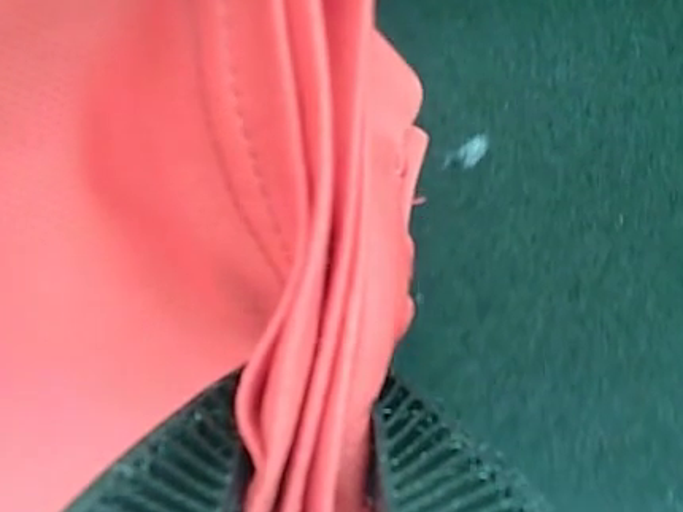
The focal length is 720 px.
**Along the viewing direction, how far away is the spot at (626, 452)? Report lengths in centimetres. Return JSON.**
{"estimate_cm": 16.9}

**Along the viewing direction, how far away is the spot at (428, 61)? Report lengths in centimetres. Return JSON.**
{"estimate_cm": 18.0}

**Along the viewing direction, how far away is the spot at (140, 476)? Report lengths in centimetres. Return JSON.**
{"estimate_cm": 9.4}

**Along the viewing direction, how far away is the spot at (566, 387)? Report lengths in centimetres. Return JSON.**
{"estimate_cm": 17.0}

**Along the viewing direction, how far away is the spot at (359, 447)? Report lengths in centimetres. Return JSON.**
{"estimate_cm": 10.9}

**Along the viewing direction, how far away is the spot at (467, 147)? Report lengths in centimetres. Return JSON.**
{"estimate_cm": 17.8}

